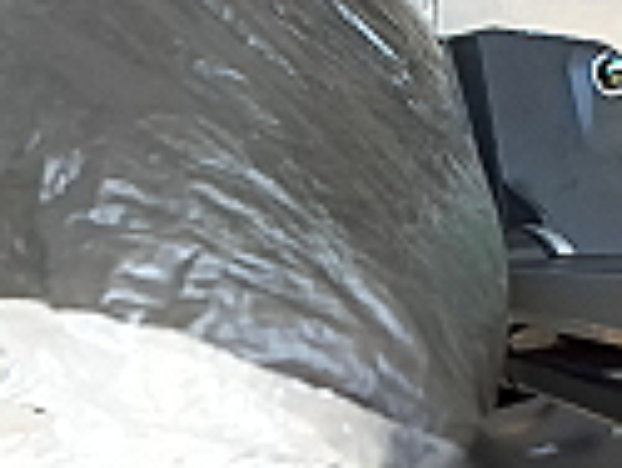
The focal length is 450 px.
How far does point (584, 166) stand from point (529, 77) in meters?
0.126

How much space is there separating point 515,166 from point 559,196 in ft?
0.219

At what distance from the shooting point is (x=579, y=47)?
54.4cm

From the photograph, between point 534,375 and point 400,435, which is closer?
point 400,435

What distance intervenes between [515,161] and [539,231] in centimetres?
12.3

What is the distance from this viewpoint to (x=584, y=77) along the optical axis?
0.537m

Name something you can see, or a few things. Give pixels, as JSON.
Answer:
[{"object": "glossy dark-grey plastic trash bag", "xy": [231, 186]}]

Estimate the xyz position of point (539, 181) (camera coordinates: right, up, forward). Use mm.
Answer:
(262, 60, 501)

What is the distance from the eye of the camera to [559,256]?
36.8 centimetres

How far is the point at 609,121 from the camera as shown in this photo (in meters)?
0.538

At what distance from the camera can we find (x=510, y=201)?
490 mm

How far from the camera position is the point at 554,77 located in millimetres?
528

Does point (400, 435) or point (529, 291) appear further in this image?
point (529, 291)

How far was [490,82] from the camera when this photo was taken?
0.507 m

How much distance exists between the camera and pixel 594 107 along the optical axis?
53.5 cm

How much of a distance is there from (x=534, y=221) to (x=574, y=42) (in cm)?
24.7

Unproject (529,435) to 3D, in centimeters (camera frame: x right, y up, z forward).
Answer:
(6.1, -5.6, 12.1)
